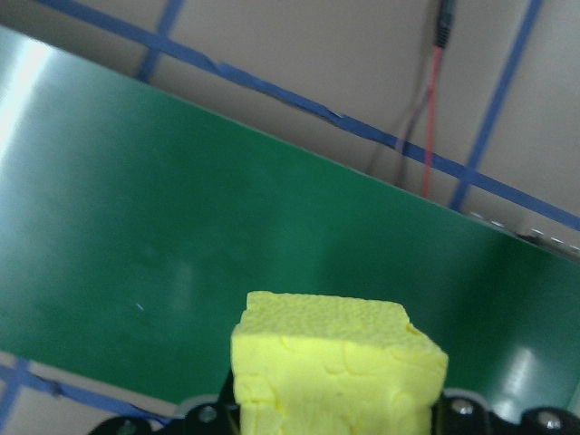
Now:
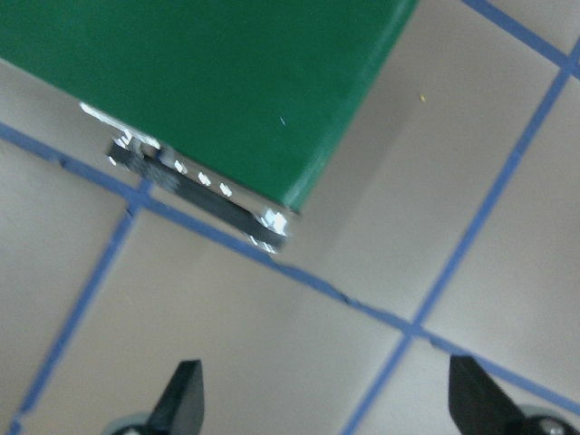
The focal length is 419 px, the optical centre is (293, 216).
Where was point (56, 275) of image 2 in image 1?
out of view
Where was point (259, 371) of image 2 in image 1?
out of view
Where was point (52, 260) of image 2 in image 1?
out of view
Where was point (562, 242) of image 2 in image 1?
out of view
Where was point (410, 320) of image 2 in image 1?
out of view
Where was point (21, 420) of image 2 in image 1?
out of view
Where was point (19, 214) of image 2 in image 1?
out of view
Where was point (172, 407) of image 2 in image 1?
on the gripper
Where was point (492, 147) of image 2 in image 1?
out of view
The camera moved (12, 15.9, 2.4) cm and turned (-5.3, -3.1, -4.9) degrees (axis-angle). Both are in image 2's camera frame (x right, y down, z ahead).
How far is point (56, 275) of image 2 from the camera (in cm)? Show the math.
Match in image 1: out of view, so can't triangulate
Depth ≈ 30.9 cm
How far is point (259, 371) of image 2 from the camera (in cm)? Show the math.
Match in image 1: out of view, so can't triangulate
Depth ≈ 33.8 cm
